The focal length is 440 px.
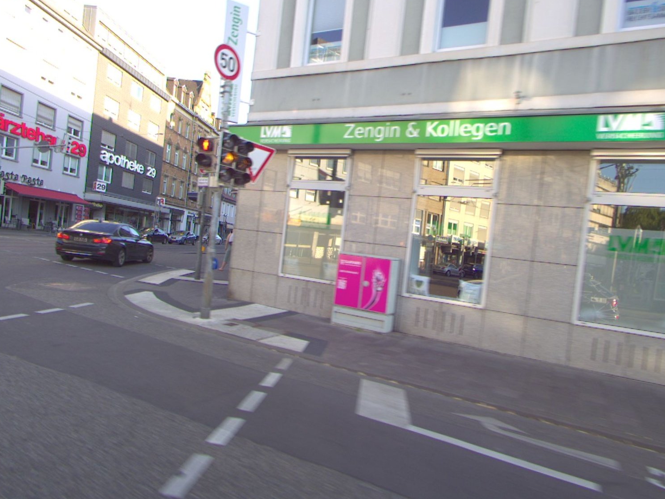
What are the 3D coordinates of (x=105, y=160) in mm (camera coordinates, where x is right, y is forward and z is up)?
(-21334, 42243, 8100)

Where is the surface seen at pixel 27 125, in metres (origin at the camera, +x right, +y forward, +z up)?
(-22.34, 33.14, 8.76)

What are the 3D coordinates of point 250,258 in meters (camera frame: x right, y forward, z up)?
(-1.82, 9.79, -0.19)

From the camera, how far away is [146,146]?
4920 centimetres

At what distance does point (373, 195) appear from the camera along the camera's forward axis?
8411 mm

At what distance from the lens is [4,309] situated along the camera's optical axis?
672 centimetres

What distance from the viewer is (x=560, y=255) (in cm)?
684

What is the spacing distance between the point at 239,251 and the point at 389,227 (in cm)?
363

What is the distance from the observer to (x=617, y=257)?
644cm

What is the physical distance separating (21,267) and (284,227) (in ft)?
24.3

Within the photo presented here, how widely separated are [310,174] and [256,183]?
6.84 ft

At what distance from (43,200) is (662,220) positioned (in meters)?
37.1

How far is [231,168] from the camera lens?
7.48 meters

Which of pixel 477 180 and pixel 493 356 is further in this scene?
pixel 477 180

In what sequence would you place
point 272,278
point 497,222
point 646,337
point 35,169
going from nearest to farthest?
point 646,337
point 497,222
point 272,278
point 35,169

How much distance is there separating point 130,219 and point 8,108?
60.4ft

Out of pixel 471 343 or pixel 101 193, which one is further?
pixel 101 193

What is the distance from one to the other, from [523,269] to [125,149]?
1824 inches

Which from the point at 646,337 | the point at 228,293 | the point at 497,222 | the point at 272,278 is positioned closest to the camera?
the point at 646,337

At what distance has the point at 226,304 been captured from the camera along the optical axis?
9.33m

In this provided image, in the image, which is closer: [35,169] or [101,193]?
[35,169]

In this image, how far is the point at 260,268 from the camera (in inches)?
379

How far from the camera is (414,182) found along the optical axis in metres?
8.06
